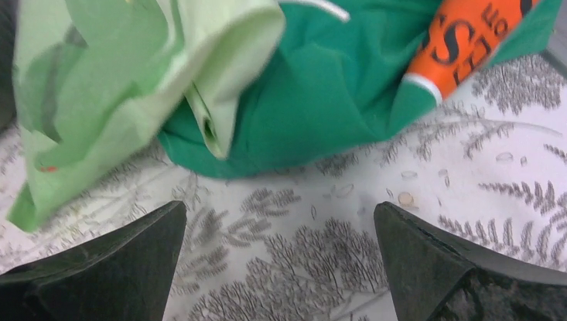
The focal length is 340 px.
(1) Let me know the depth of the surface at (219,250). Answer in a sentence.
Solution: The surface at (219,250) has a depth from the camera of 18.1 cm.
(2) Is the separation between the surface at (495,305) and the camera under 2.8 cm? (yes/no)
Solution: no
(3) What's the range from the camera to the surface at (483,35)? Answer in a sentence.
Solution: Measured from the camera, the surface at (483,35) is 12.6 cm away.
